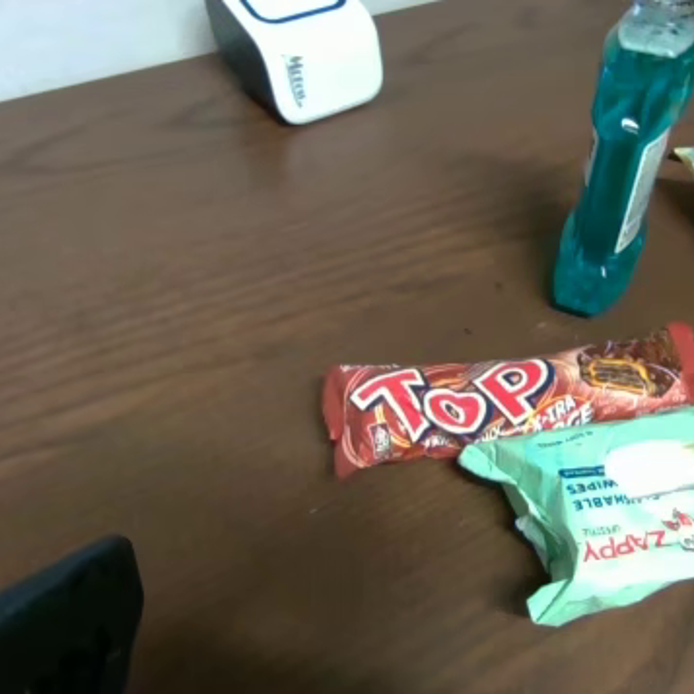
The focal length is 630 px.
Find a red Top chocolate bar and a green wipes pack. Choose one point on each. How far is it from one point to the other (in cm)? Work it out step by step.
Red Top chocolate bar: pixel (403, 411), depth ~ 25.6 cm
Green wipes pack: pixel (650, 496), depth ~ 21.7 cm
Difference across the image ~ 9.1 cm
Depth difference = 25.6 - 21.7 = 3.9 cm
Distance = sqrt(difference across the image**2 + depth difference**2) = sqrt(9.1**2 + 3.9**2) = 9.9 cm
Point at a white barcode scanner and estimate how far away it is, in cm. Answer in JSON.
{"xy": [300, 45], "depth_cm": 41.2}
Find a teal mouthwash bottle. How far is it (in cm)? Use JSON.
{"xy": [654, 45], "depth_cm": 23.1}
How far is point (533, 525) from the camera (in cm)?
22.1
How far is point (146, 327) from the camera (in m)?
0.313
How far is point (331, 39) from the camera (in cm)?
42.1
